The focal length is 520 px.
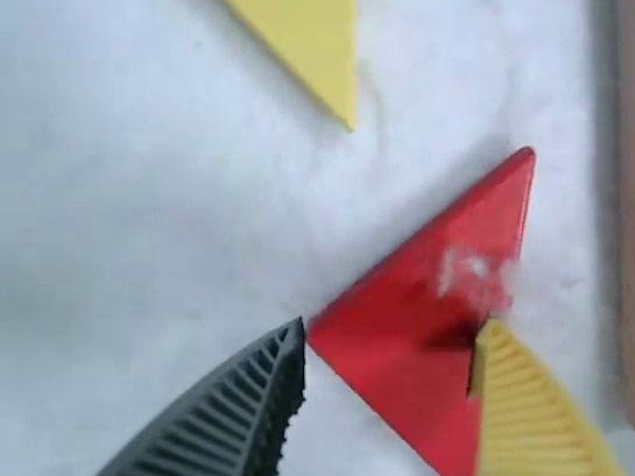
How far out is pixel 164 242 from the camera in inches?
5.14

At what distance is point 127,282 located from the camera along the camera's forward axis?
0.439 feet

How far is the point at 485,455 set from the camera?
85 mm

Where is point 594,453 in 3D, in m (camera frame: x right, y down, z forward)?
(0.045, 0.035, 0.084)

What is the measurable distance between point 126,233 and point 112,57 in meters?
0.040

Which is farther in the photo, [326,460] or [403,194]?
[326,460]

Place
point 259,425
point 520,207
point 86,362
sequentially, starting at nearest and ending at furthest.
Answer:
point 259,425 < point 520,207 < point 86,362

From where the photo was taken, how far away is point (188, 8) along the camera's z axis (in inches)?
4.51

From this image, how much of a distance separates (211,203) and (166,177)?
12 mm

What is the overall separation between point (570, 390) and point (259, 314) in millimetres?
88

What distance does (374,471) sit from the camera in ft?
0.493

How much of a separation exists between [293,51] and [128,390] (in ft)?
0.320

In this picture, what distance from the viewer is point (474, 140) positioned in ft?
0.403

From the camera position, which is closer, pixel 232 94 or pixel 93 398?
pixel 232 94

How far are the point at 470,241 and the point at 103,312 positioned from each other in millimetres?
93

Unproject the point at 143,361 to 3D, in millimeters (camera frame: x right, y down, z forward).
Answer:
(-46, 33, 140)

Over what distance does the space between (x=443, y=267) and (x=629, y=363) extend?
0.062 metres

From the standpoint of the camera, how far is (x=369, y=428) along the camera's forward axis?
14.6cm

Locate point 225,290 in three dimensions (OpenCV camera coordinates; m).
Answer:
(-0.023, 0.013, 0.134)

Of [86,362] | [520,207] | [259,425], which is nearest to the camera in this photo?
[259,425]

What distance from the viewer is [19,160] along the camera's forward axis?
124mm

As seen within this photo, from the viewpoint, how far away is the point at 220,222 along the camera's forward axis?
5.08 inches

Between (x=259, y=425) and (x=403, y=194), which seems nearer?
(x=259, y=425)
